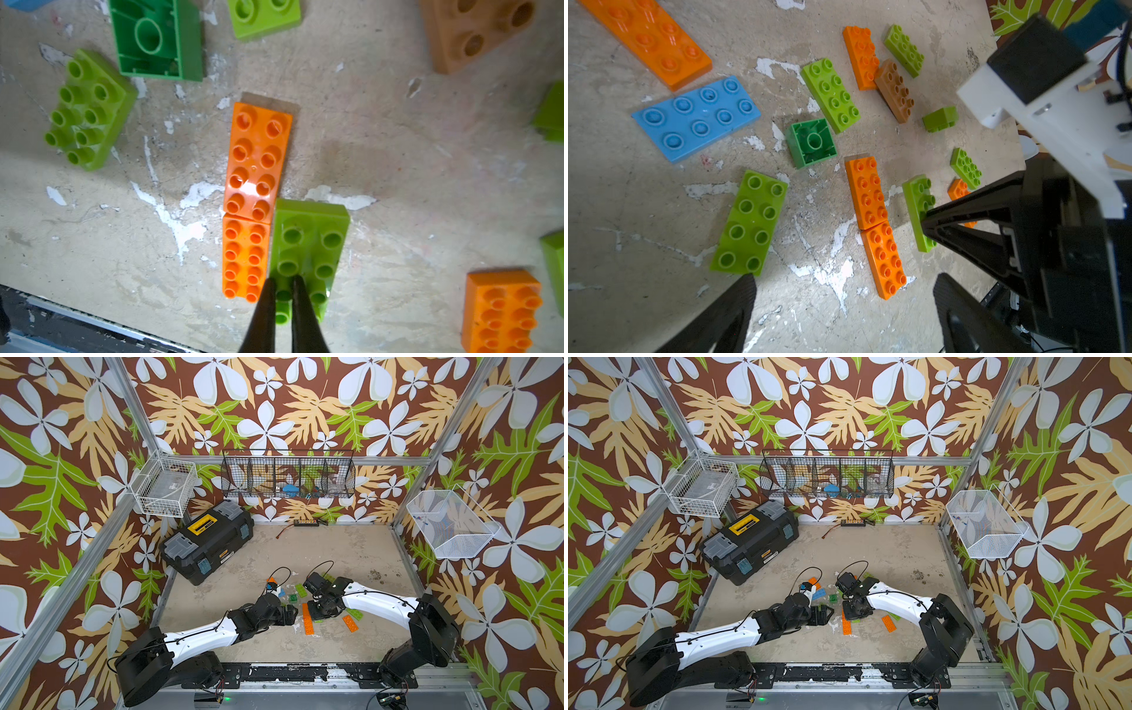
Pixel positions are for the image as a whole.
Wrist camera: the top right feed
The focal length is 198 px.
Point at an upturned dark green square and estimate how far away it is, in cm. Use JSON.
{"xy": [812, 142], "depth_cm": 16.5}
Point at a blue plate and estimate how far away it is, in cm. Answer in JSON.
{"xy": [696, 118], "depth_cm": 12.8}
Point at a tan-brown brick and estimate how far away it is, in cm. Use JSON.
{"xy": [894, 90], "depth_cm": 21.8}
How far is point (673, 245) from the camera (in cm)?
12.1
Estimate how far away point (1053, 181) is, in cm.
11.5
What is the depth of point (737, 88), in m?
0.140
